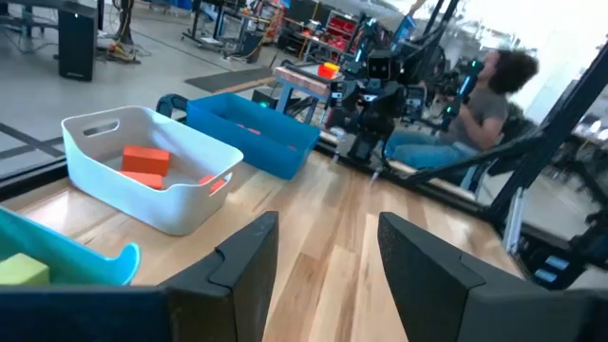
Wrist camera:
Operator: Need depth of the spot at pixel (415, 210) from the camera. In centimeters, please. Return JSON.
Robot: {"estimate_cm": 67.3}
Operator: Which is more close to camera, the spot at pixel (39, 121) or the spot at pixel (532, 141)? Return JSON.
Robot: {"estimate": "spot at pixel (532, 141)"}
Operator: Depth order question: does the spot at pixel (45, 90) come after the spot at pixel (332, 139) going away from the camera? Return JSON.
Robot: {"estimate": true}
Operator: How much distance separates the camera from the spot at pixel (526, 194) in centimeters? Return JSON.
Robot: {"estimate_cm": 69.6}
Operator: For the log: distance between the spot at pixel (45, 90) and the spot at pixel (469, 241) in centimeters? Return JSON.
Robot: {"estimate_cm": 309.0}
Operator: How far do you reckon the spot at pixel (332, 139) is from the spot at pixel (39, 121) in centimeters? Return JSON.
Robot: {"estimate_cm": 217.9}
